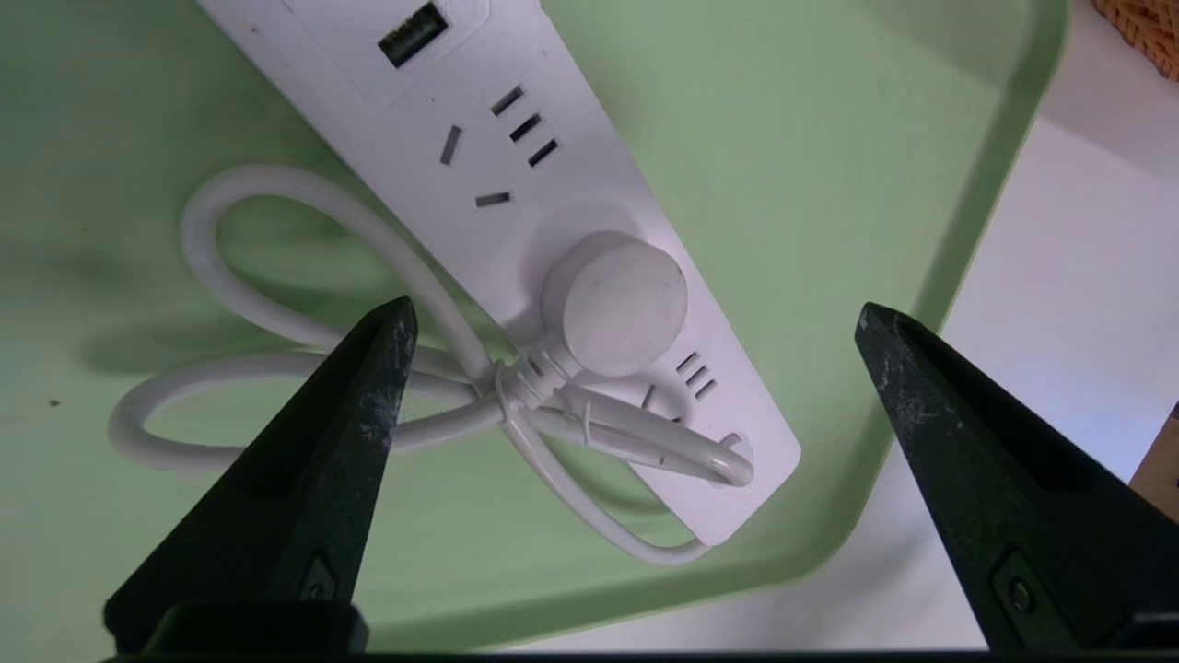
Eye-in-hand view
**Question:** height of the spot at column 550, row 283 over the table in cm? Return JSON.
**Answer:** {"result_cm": 3.9}

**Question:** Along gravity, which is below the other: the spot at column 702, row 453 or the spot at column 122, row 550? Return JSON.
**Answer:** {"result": "spot at column 122, row 550"}

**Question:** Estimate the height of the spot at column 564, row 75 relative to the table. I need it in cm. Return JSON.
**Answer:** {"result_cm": 3.5}

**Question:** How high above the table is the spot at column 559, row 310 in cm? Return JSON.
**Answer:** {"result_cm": 4.6}

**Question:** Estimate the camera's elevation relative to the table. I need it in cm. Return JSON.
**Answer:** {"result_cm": 15.4}

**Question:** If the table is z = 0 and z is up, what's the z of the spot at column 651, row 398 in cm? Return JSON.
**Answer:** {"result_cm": 3.5}

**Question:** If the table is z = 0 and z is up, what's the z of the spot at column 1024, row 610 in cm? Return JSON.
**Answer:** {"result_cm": 13.1}

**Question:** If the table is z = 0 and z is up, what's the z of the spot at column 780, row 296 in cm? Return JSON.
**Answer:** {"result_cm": 0.0}

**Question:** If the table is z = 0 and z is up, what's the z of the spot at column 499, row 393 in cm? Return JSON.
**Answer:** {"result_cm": 4.4}

